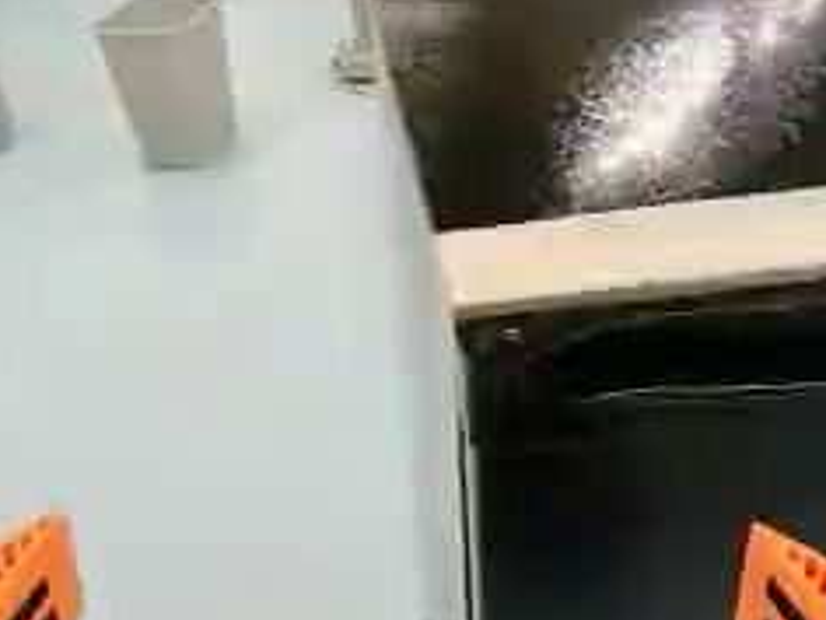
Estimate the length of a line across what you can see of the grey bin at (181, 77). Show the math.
Real size: about 26.7 cm
Endpoints: (118, 86), (229, 71)
Apparent size = sqrt((229 - 118)^2 + (86 - 71)^2) = 112 px
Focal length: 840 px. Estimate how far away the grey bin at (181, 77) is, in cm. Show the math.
Distance = focal length * real size / apparent size = 840 * 26.7 / 112 = 200.2 cm
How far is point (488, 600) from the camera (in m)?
0.353
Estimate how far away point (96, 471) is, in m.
1.345
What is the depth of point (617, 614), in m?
0.362
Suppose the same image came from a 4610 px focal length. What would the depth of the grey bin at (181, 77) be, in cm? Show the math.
Distance = focal length * real size / apparent size = 4610 * 26.7 / 112 = 1099.0 cm
